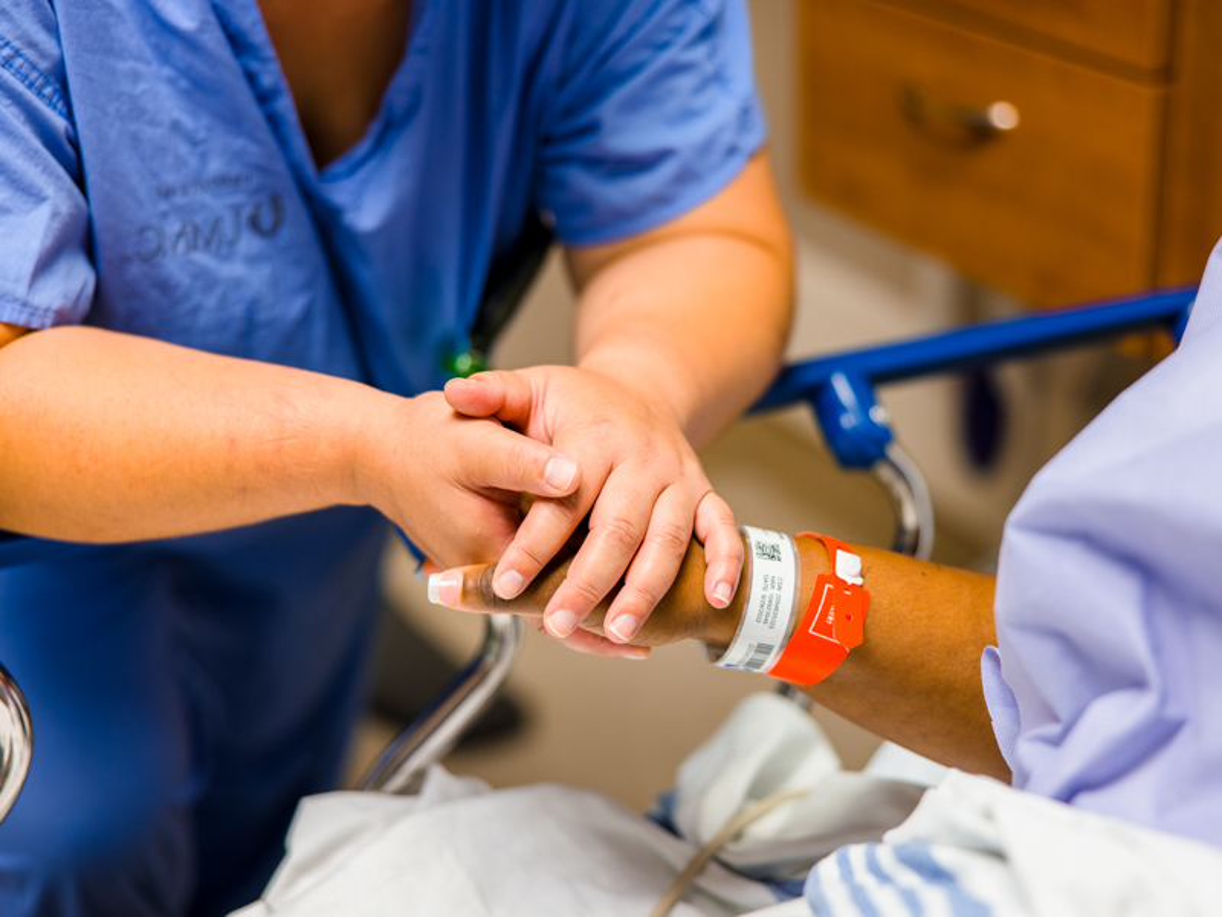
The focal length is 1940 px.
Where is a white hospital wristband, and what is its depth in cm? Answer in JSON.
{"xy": [764, 602], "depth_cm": 95.9}
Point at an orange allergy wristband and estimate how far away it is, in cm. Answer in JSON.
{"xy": [827, 619], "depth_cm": 96.3}
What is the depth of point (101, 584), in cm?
116.0
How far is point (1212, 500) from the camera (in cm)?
78.3
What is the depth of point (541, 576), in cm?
96.0
